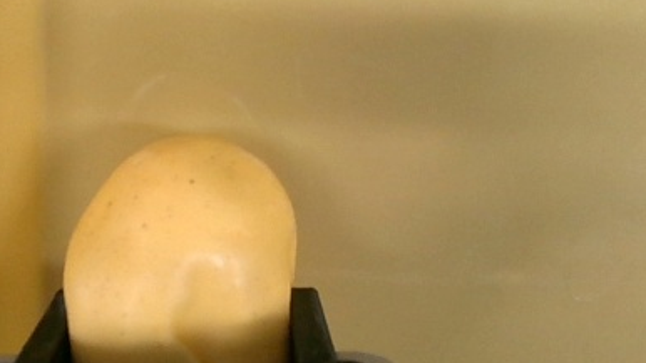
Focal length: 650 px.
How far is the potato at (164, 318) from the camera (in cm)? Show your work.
Real size ≈ 4.6 cm
Opposite edges: (69, 318), (288, 318)
Size in the image = 288 - 69 = 219 px
Distance from the camera = focal length * real size / size in the image = 650 * 4.6 / 219 = 13.7 cm
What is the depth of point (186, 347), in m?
0.127
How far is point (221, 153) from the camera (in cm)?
14.8
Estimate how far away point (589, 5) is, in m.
0.178
